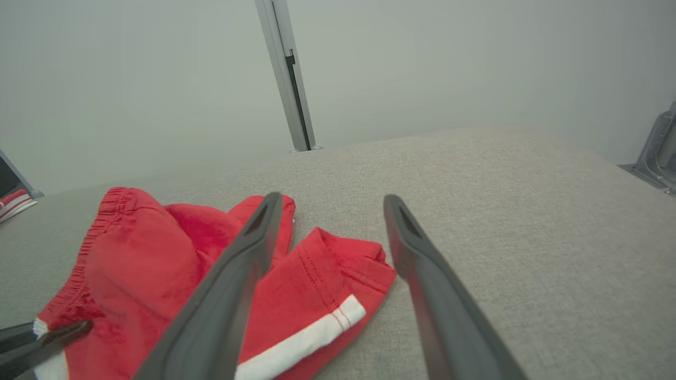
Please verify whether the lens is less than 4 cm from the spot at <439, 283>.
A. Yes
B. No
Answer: B.
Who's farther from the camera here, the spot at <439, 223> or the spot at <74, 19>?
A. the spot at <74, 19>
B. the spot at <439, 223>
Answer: A.
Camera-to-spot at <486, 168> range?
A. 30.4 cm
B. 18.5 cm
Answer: A.
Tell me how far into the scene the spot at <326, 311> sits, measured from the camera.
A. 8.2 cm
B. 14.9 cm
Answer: B.
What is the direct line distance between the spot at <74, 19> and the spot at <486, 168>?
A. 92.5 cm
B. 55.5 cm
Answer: A.
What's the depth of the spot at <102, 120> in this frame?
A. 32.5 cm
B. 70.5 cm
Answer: B.
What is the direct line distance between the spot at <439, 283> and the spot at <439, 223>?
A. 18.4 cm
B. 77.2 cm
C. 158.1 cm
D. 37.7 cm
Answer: A.
